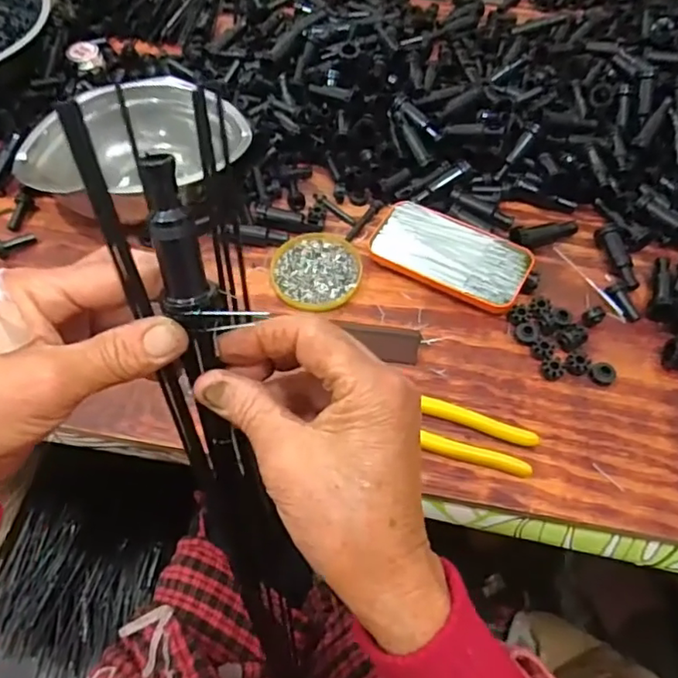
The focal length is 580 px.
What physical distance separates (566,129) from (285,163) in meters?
0.295

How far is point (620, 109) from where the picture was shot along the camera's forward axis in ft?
2.047

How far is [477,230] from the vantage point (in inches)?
21.91

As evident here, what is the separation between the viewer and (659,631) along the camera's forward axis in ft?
3.340

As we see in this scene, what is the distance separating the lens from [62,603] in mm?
951

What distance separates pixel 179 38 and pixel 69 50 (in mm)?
140

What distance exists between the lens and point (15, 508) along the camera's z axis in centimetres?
106.5

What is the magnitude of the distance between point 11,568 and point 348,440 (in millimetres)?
1054

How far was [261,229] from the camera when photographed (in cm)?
56.5

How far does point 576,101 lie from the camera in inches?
24.40

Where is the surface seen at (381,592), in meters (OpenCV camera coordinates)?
(0.016, 0.099, 0.226)

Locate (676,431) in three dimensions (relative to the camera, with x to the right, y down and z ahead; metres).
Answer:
(0.270, 0.074, 0.464)

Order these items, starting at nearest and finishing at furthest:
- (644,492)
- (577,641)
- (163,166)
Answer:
(163,166) < (644,492) < (577,641)

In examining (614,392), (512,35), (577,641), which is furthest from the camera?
(577,641)

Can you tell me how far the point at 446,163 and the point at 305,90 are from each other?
18.1 cm

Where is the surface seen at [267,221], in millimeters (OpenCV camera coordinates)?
(-70, -115, 568)

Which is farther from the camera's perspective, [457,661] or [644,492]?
[644,492]

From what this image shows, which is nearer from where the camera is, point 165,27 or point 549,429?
point 549,429

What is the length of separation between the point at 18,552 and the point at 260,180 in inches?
33.73

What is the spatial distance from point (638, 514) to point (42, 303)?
42.1 cm

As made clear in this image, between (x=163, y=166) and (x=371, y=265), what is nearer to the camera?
(x=163, y=166)

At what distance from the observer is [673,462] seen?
0.446m

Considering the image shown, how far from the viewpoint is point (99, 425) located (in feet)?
1.564
